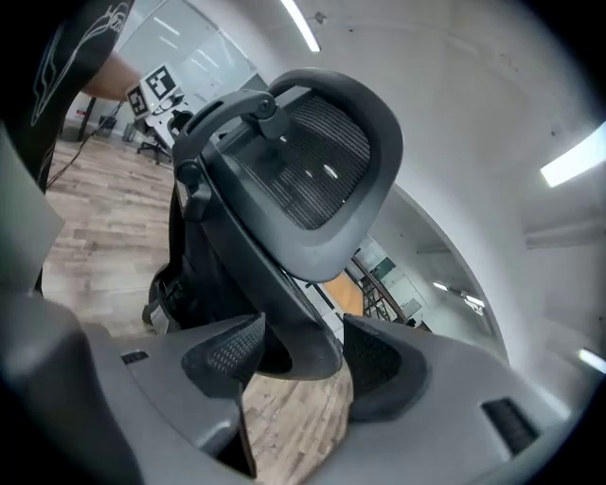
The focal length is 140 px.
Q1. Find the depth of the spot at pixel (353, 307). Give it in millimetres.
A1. Approx. 1084 mm.

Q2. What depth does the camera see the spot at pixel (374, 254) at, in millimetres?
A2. Approx. 6919 mm.

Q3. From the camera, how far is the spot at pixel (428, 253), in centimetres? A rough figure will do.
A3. Approx. 461 cm.

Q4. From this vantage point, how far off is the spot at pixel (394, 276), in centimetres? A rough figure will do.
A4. Approx. 585 cm.

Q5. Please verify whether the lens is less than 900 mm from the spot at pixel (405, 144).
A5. No.

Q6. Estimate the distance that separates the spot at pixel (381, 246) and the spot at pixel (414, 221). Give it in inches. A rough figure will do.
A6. Approx. 111 in.

